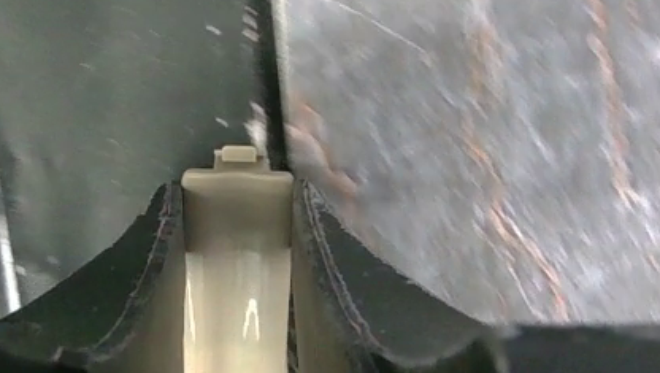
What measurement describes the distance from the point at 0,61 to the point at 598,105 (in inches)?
5.15

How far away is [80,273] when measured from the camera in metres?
0.093

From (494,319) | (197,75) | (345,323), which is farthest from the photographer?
(494,319)

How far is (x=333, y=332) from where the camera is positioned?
77 millimetres

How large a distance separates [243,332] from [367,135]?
0.170ft

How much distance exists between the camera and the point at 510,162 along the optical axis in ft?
0.524

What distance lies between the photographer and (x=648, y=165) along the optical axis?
0.535 ft

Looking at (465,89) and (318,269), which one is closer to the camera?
(318,269)

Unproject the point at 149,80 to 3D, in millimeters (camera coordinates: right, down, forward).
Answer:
(-39, -23, 144)

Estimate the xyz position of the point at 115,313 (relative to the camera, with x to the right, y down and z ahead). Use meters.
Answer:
(-0.025, 0.015, 0.079)

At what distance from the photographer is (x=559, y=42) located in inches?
6.01

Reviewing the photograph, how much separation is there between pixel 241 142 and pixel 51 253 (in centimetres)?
5.0

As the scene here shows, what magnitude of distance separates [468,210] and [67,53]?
0.315ft

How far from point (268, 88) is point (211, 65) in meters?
0.013

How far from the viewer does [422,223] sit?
6.38 inches

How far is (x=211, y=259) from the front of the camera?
0.488 feet

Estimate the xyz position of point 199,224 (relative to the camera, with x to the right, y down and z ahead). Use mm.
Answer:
(-28, 8, 145)

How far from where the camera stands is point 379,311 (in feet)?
0.269

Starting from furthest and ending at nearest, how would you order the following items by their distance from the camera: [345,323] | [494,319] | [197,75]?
1. [494,319]
2. [197,75]
3. [345,323]

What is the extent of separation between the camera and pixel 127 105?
0.474ft

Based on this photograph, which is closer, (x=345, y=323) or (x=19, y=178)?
(x=345, y=323)

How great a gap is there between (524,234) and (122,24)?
102 millimetres

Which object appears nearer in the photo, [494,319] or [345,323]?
[345,323]
